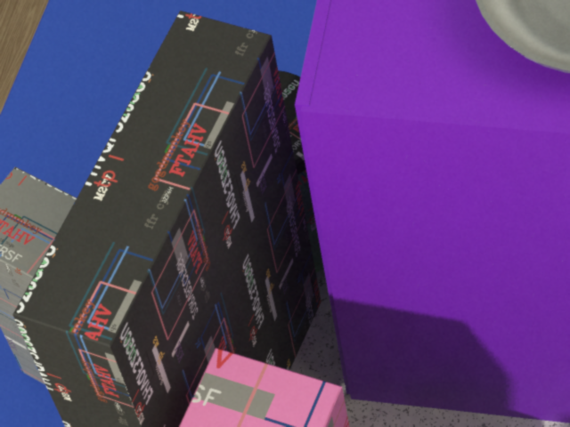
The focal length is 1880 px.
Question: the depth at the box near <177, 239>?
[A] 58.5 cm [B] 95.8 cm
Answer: [B] 95.8 cm

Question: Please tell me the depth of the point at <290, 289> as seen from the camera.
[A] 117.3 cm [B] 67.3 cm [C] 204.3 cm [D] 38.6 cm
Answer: [A] 117.3 cm

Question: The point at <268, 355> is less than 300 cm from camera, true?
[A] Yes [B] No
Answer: [A] Yes

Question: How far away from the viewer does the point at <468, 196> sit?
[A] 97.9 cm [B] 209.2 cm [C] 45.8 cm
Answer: [A] 97.9 cm

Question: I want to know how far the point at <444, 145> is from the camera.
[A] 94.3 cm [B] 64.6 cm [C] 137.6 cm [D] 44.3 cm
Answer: [A] 94.3 cm

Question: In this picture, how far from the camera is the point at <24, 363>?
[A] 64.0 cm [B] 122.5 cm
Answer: [B] 122.5 cm

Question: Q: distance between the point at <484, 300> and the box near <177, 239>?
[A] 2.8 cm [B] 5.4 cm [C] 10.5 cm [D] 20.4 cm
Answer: [D] 20.4 cm

